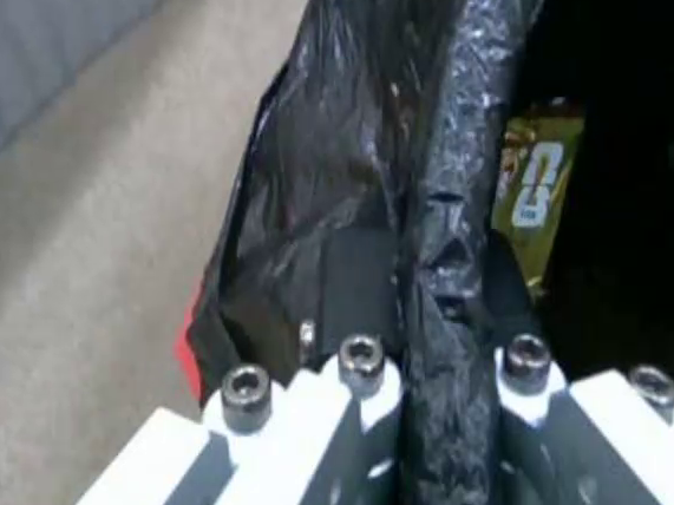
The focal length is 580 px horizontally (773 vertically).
<question>What depth would a depth sensor at the camera report for the yellow-black wrapper at column 534, row 190?</question>
<answer>approx. 23.1 cm</answer>
<question>Find the distance between point column 360, row 85 and the yellow-black wrapper at column 534, row 190.</question>
<answer>approx. 11.8 cm</answer>
<question>What's the camera's distance to point column 174, row 11?</question>
<answer>approx. 67.1 cm</answer>
